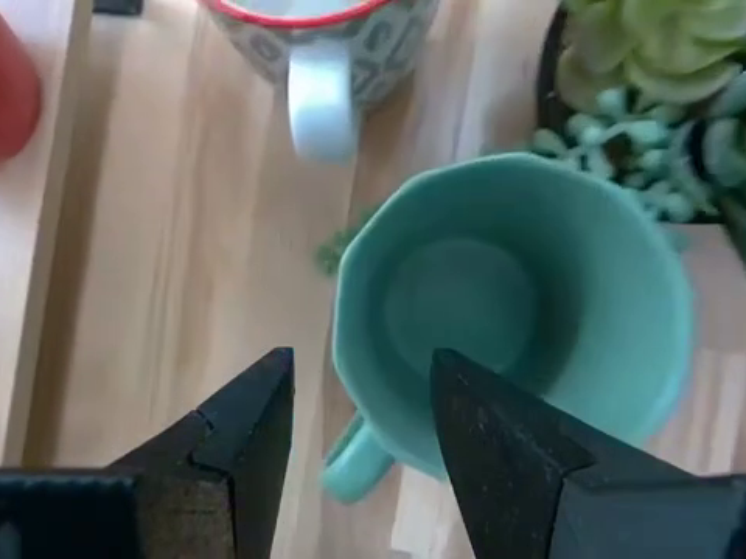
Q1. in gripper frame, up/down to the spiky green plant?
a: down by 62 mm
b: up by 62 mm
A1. b: up by 62 mm

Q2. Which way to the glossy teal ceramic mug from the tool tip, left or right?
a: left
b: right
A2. b: right

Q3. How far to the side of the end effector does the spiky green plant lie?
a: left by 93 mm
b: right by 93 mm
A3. b: right by 93 mm

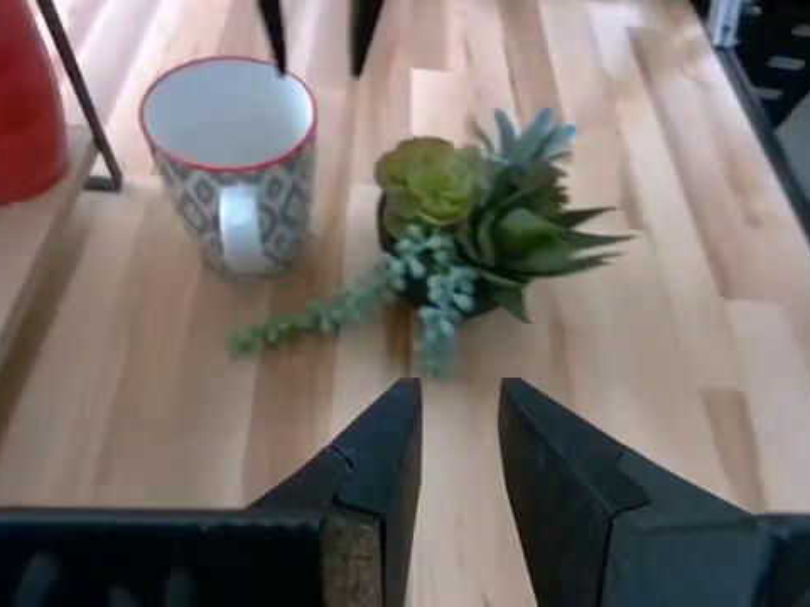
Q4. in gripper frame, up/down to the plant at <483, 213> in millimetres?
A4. Up by 7 mm

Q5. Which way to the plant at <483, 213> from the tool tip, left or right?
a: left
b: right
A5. b: right

